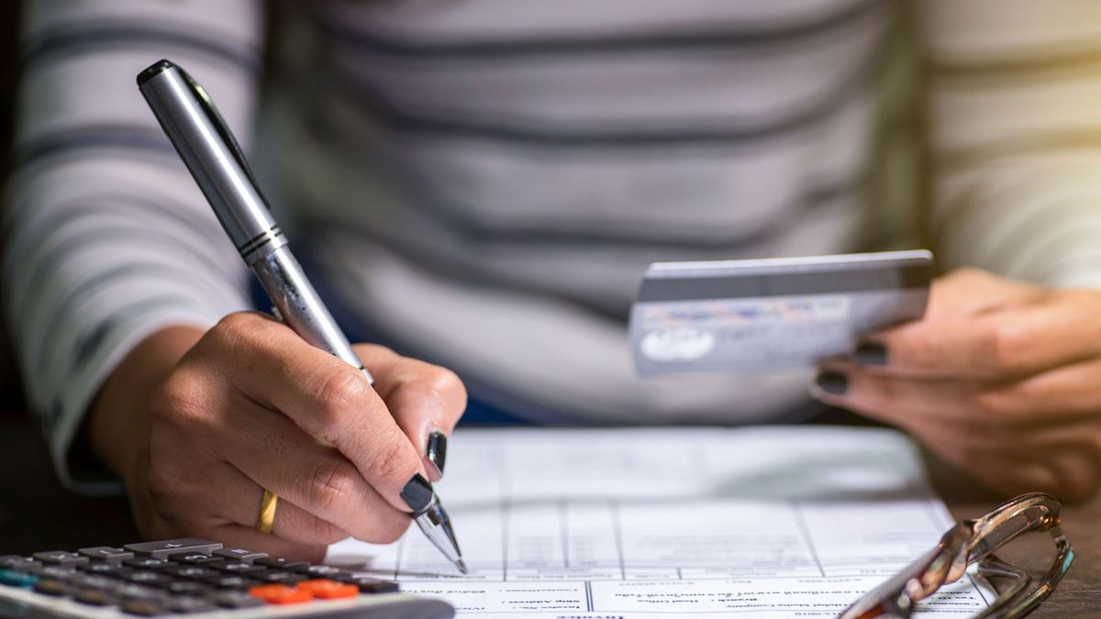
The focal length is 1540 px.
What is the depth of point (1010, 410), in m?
0.465
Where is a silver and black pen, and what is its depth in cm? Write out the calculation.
Location: (265, 246)
Opposite edges: (150, 65), (463, 571)
Span in the image = √((463 - 150)² + (571 - 65)²) = 595 px
Actual span ≈ 15.0 cm
Distance from the camera = focal length · actual span / span in the image = 1540 · 15.0 / 595 = 38.8 cm
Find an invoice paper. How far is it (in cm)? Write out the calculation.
Location: (673, 525)
Opposite edges: (332, 547), (949, 520)
Span in the image = √((949 - 332)² + (547 - 520)²) = 618 px
Actual span ≈ 17.7 cm
Distance from the camera = focal length · actual span / span in the image = 1540 · 17.7 / 618 = 44.1 cm
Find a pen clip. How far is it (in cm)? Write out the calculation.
Location: (220, 127)
Opposite edges: (178, 65), (266, 201)
Span in the image = √((266 - 178)² + (201 - 65)²) = 162 px
Actual span ≈ 4.1 cm
Distance from the camera = focal length · actual span / span in the image = 1540 · 4.1 / 162 = 39.0 cm
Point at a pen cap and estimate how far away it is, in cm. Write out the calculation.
Location: (210, 158)
Opposite edges: (155, 63), (270, 252)
Span in the image = √((270 - 155)² + (252 - 63)²) = 221 px
Actual span ≈ 5.5 cm
Distance from the camera = focal length · actual span / span in the image = 1540 · 5.5 / 221 = 38.3 cm
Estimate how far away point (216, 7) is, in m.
0.555
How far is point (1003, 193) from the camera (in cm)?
57.6
